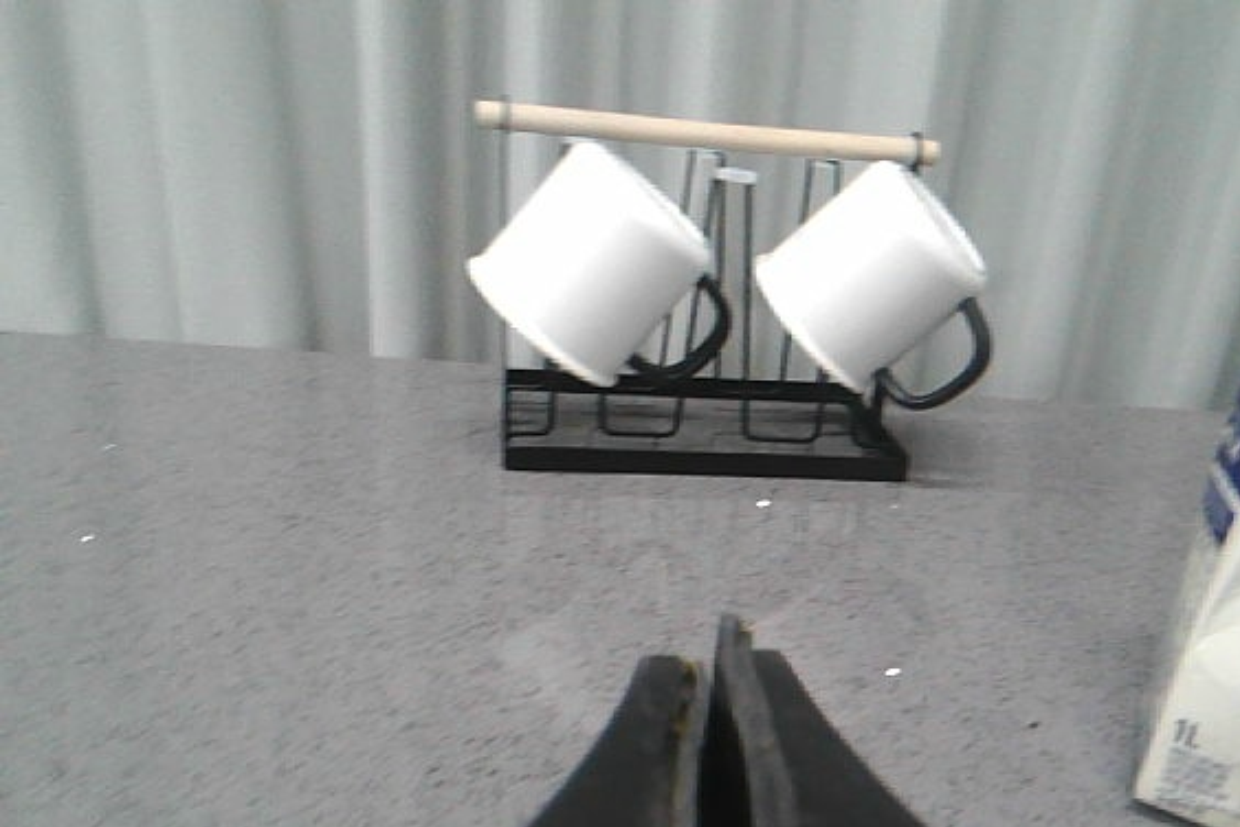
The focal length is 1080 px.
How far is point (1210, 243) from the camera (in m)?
0.77
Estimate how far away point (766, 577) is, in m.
0.49
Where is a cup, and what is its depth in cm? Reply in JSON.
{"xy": [599, 254], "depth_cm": 50.3}
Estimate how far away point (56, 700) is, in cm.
36.8
